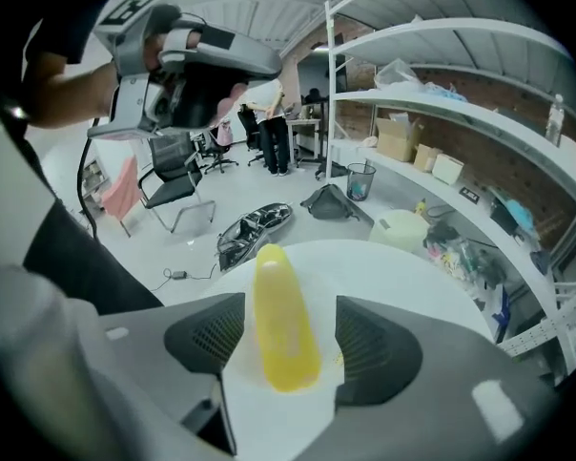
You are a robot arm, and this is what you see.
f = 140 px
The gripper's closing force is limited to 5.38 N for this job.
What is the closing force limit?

The closing force limit is 5.38 N.

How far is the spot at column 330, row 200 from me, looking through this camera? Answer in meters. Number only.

1.26

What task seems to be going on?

Gripping a yellow object

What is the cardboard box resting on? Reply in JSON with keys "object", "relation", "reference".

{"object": "cardboard box", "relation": "on", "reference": "white shelf"}

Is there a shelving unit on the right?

Yes, there is.

